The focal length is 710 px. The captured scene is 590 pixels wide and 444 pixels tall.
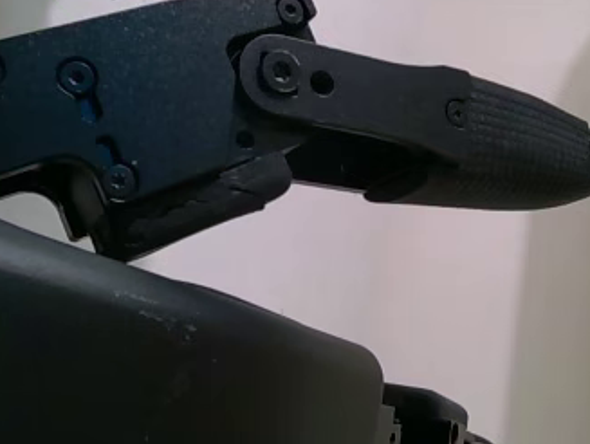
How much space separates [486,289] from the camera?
24.42 inches

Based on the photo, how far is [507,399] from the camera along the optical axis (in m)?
0.580

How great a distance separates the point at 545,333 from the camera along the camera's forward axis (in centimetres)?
58.7

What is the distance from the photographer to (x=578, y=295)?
0.589m

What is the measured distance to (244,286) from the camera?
487 mm

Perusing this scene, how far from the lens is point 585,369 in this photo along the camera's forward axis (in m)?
0.565

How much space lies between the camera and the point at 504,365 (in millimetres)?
591

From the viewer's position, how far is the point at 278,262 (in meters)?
0.532

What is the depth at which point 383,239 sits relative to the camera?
685 millimetres
